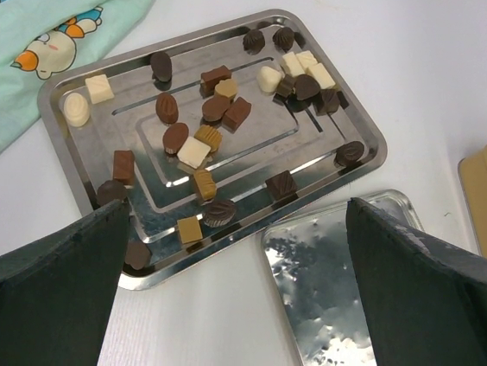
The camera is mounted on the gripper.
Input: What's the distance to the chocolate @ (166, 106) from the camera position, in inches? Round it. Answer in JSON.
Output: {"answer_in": 16}
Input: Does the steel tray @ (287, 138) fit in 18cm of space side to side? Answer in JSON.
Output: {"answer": false}
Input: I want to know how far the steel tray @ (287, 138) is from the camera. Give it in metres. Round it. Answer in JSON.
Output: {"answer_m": 0.44}
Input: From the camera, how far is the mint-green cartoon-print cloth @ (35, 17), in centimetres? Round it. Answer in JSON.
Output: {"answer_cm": 41}
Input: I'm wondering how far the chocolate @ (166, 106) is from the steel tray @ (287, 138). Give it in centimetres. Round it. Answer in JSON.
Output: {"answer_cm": 15}
